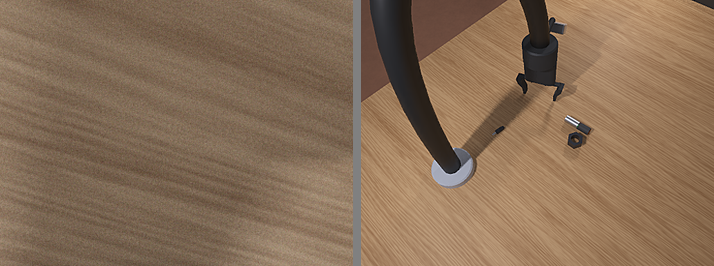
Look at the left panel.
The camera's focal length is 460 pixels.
Input: I want to know how far pixel (35, 195) is from the camera. A rough figure will do.
Output: roughly 6 in
Input: hey which is further back, pixel (52, 104) or pixel (102, 233)
Output: pixel (102, 233)
Input: How far is pixel (339, 236) from where the picture was taken? A rough figure will do.
Output: roughly 6 in
Input: Give me the depth of pixel (249, 190). A rough figure will do.
Output: roughly 5 in
Input: please estimate depth for pixel (185, 214)
A rough figure will do.
Output: roughly 5 in
Input: Work out how far pixel (102, 233) is from pixel (35, 195). A rough figure will do.
Output: roughly 1 in
Input: How far is pixel (249, 190) located from pixel (52, 104)? A rough figure will do.
Output: roughly 2 in
